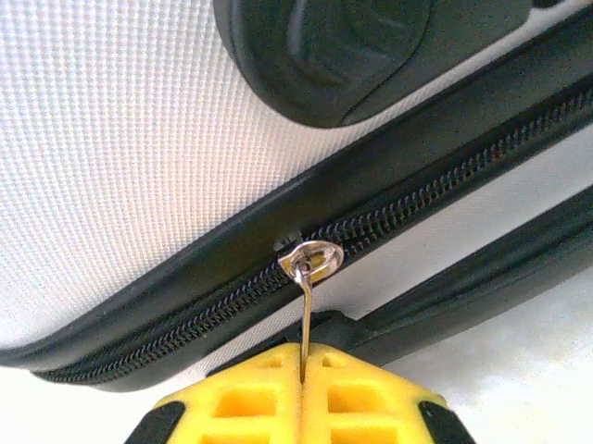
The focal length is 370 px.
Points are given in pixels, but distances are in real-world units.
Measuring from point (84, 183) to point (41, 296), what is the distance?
32 mm

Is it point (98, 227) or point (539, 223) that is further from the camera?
point (539, 223)

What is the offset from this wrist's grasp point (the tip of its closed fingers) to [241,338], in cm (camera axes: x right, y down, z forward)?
(-1.7, -0.3, 1.3)

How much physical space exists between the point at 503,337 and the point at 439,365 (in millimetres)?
29

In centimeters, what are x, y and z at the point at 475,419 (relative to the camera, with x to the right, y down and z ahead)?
(6.9, 7.5, 13.9)

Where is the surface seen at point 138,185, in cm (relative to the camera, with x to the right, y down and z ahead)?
(-2.9, -0.8, 6.7)

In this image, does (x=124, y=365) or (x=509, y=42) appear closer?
(x=509, y=42)

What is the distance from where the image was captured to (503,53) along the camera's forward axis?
6.9 cm

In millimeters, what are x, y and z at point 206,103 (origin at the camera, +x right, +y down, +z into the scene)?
(-15, -21, 61)

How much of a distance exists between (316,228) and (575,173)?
76 mm

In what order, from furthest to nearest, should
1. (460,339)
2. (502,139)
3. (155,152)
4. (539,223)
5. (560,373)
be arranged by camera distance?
(460,339)
(560,373)
(539,223)
(502,139)
(155,152)

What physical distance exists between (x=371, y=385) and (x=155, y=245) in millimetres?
53

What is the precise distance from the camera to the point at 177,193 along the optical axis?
0.07 metres

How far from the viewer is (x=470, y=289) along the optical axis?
120 millimetres

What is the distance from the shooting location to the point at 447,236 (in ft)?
0.35

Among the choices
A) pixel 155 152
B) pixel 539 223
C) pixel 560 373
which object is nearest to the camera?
pixel 155 152

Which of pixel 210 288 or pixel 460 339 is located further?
pixel 460 339

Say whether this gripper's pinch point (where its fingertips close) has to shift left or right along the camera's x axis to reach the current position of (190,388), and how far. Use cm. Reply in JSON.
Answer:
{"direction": "left", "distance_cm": 2.1}

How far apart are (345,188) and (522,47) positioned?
43mm

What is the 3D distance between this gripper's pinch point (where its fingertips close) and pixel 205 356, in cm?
3.0

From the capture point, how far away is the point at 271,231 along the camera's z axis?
8.1 centimetres

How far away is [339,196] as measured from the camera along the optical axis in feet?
0.26

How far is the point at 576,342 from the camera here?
0.454ft

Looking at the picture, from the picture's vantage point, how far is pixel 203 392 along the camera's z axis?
0.219 feet

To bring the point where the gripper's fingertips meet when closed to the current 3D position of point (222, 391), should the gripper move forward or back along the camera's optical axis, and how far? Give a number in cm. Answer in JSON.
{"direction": "back", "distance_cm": 2.5}

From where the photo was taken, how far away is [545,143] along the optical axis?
88mm

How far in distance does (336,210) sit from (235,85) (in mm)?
36
